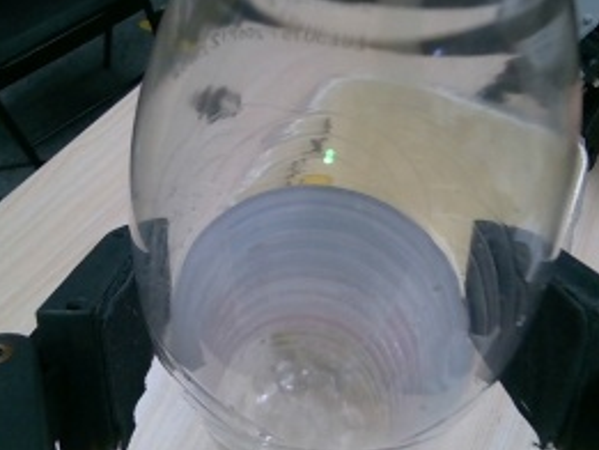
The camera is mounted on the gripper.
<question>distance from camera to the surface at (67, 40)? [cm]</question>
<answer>about 105.1 cm</answer>
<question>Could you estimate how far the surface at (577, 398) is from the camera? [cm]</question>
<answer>about 7.5 cm</answer>
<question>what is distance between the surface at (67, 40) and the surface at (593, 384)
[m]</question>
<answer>about 1.195 m</answer>
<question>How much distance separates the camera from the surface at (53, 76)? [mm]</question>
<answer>about 1537 mm</answer>
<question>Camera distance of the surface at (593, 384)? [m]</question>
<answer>about 0.074 m</answer>
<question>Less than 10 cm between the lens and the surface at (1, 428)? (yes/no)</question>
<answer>yes</answer>
